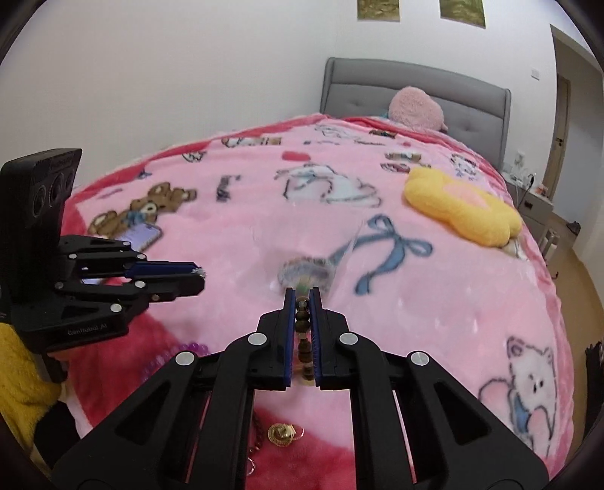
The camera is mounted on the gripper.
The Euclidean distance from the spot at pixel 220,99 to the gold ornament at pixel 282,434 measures 1354 mm.
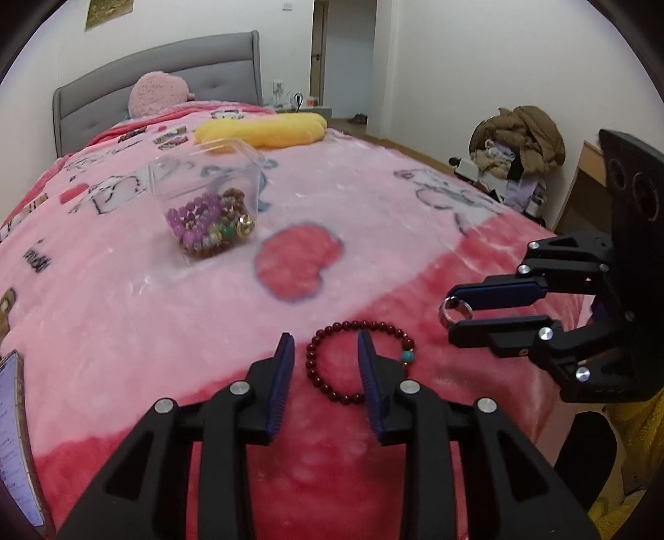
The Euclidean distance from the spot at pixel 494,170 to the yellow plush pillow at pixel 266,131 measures 1351 mm.
